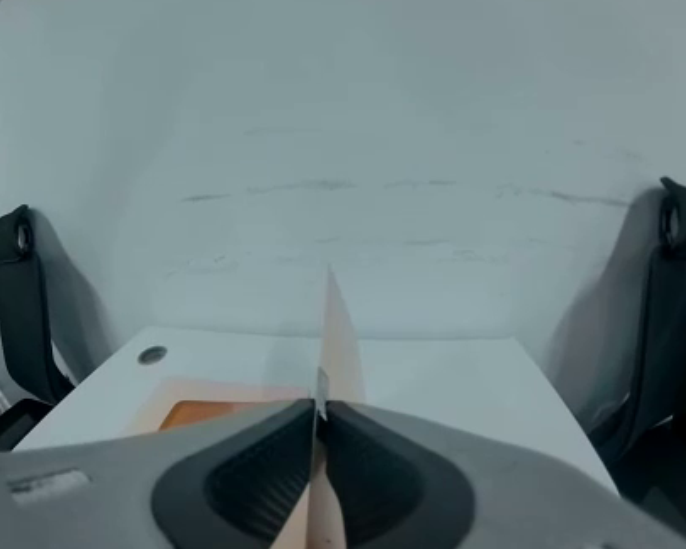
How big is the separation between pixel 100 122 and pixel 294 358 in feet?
2.339

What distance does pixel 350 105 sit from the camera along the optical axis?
1.285 feet

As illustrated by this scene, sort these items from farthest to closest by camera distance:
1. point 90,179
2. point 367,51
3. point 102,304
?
point 102,304 > point 90,179 > point 367,51

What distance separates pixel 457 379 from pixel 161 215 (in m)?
0.690

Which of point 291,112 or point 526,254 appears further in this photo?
point 526,254

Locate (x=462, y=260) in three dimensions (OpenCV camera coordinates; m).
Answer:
(0.236, -0.026, 0.485)

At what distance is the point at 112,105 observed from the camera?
1.244 feet

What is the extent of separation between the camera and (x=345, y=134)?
410 mm

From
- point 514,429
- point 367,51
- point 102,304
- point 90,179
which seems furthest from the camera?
point 102,304

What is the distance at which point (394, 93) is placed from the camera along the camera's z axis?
38.1 cm

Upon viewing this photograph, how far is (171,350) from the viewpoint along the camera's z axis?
1.599 ft

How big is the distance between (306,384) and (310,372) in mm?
31

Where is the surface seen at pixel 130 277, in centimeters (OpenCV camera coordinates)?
(-55.1, 1.0, 54.0)

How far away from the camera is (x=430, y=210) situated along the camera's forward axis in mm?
453

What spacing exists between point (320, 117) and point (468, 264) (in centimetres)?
39.3

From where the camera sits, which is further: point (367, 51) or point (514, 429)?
point (367, 51)

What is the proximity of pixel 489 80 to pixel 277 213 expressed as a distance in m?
0.462

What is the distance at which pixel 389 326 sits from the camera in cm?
54.5

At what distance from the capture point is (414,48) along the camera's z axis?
0.347 m

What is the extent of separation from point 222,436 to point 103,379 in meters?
0.571

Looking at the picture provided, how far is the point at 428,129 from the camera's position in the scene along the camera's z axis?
400mm

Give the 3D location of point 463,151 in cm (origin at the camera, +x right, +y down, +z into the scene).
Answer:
(21.7, -21.7, 40.9)

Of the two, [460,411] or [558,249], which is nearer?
[460,411]
